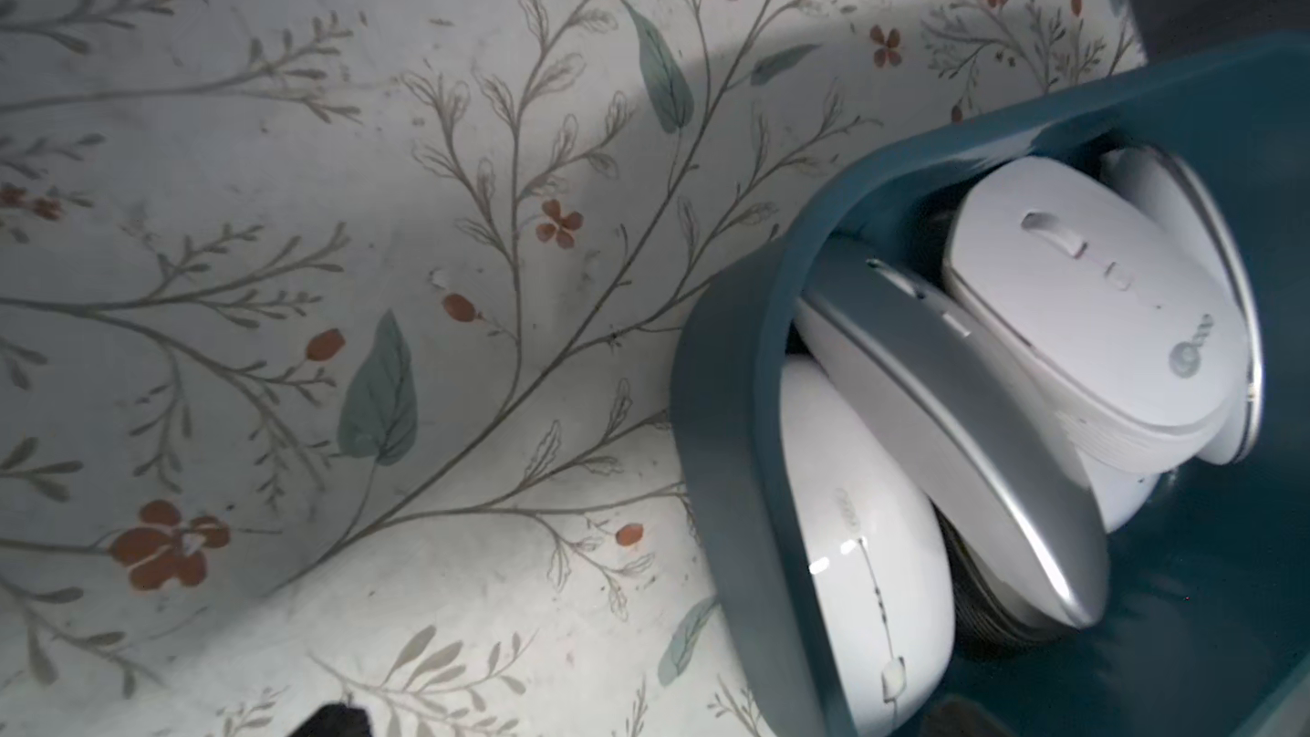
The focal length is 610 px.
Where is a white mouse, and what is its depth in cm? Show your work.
Position in the image: (867, 516)
Opposite edges: (822, 370), (919, 706)
Size in the image = √((919 − 822)² + (706 − 370)²) = 350 px
True size ≈ 8.1 cm
Distance from the camera = focal length × true size ÷ size in the image = 610 × 8.1 ÷ 350 = 14.1 cm
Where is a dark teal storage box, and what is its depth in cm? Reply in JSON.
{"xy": [1255, 555], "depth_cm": 20.5}
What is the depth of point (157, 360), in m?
0.127
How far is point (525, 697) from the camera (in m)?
0.156
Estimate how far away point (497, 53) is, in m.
0.153
